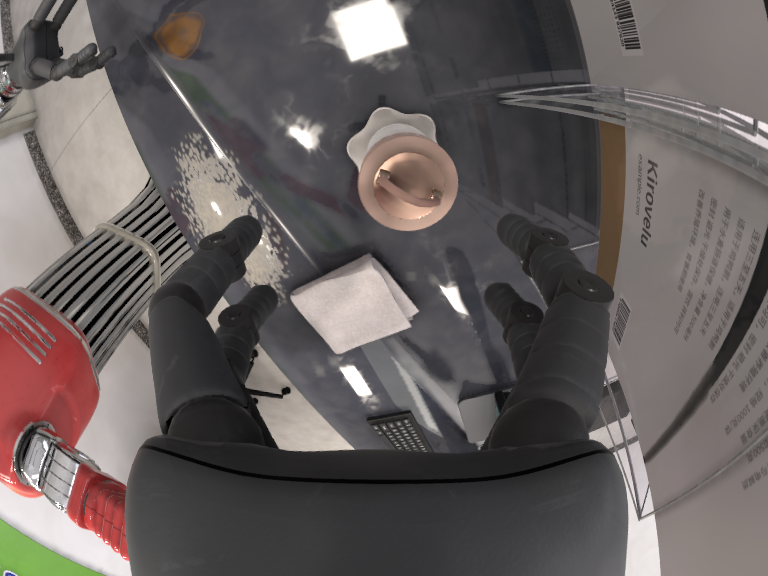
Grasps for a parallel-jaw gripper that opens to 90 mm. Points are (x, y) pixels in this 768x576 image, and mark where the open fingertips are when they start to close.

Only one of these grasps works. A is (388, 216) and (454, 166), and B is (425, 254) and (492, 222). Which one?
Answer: A

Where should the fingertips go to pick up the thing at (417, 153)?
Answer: [[402, 126], [438, 235]]

